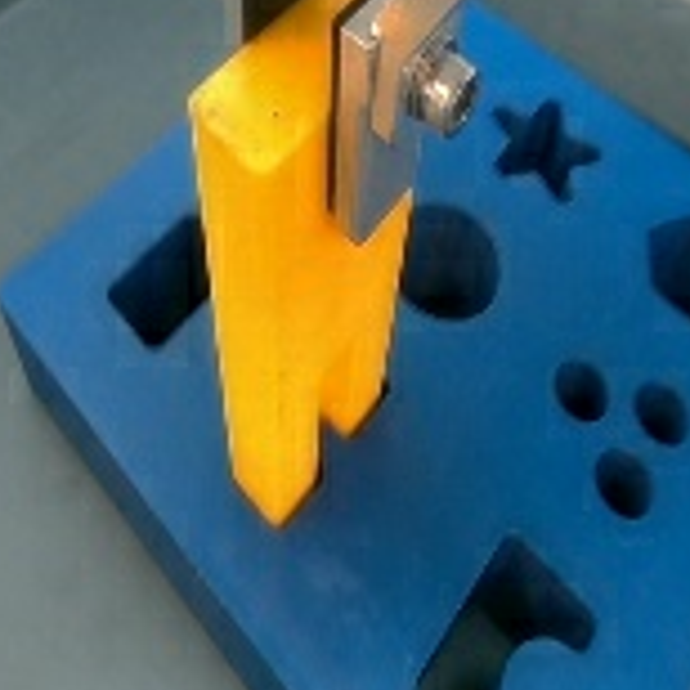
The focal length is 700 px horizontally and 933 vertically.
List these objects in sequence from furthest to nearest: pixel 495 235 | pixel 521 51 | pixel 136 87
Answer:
pixel 136 87
pixel 521 51
pixel 495 235

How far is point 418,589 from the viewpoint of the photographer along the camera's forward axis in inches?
8.22

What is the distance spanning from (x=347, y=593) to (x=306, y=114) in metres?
0.12

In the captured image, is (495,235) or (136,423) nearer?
(136,423)

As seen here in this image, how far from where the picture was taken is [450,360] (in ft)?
0.80

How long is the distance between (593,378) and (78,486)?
19.0 centimetres

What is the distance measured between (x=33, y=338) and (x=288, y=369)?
11.3 centimetres

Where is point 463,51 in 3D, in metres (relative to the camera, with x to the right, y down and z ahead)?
(0.053, -0.099, 0.314)

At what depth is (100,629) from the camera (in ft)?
0.79

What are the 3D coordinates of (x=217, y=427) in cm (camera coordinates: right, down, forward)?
(-4.1, 2.0, 22.4)

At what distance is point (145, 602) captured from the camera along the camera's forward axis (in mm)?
247

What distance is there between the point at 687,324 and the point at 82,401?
0.692ft

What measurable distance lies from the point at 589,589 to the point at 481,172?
12.7cm

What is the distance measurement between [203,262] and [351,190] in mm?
156

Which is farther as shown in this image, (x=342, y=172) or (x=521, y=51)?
(x=521, y=51)

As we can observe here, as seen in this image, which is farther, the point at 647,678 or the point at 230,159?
the point at 647,678

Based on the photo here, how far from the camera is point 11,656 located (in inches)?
9.23

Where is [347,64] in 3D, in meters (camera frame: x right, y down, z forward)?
(0.000, -0.036, 0.118)

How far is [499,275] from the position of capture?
0.864 feet

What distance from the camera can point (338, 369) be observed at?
0.20 m

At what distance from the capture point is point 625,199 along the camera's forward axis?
283 millimetres

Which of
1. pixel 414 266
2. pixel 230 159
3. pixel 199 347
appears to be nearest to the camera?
pixel 230 159

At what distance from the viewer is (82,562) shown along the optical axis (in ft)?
0.82
